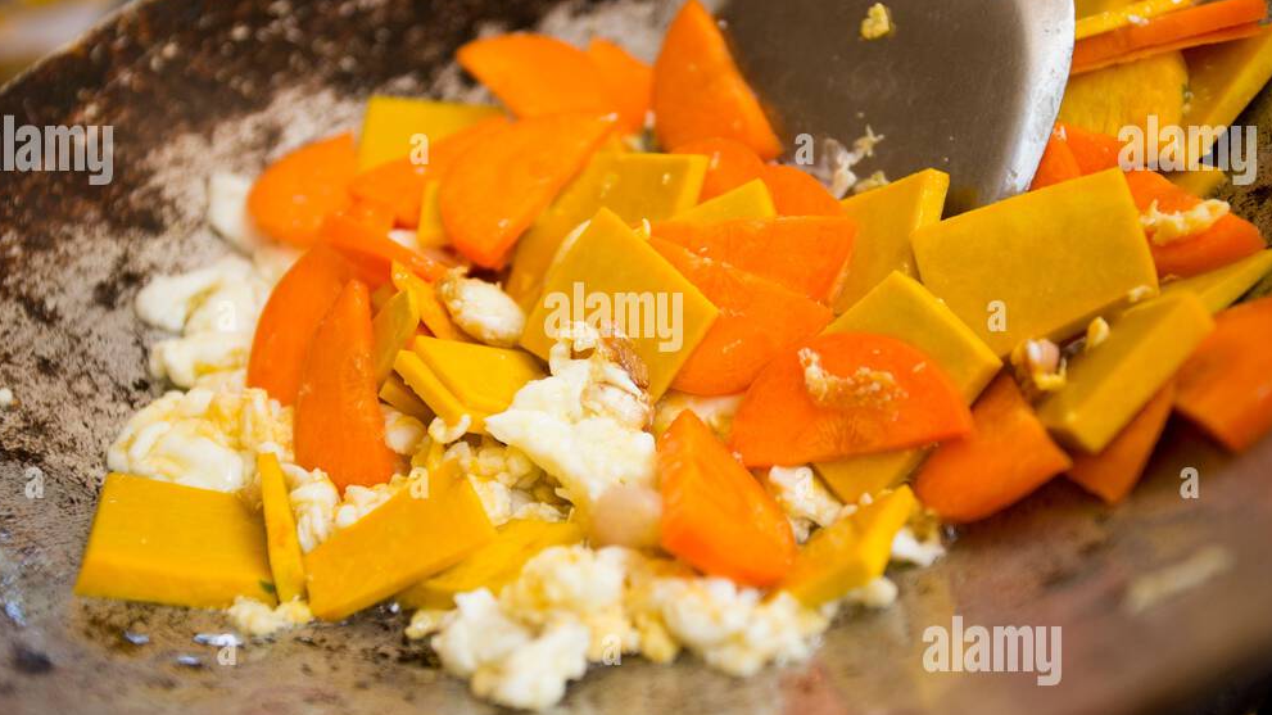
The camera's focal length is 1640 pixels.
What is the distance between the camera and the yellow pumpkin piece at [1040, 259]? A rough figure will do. 31 cm.
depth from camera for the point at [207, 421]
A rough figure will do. 35 cm.
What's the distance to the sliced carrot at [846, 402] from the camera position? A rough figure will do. 31 cm.
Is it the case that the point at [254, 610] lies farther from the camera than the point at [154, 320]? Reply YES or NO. NO.
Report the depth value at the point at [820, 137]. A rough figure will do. 37 cm.
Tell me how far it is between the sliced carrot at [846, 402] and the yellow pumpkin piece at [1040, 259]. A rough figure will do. 5 cm.
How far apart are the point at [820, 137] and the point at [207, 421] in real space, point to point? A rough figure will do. 15 cm.
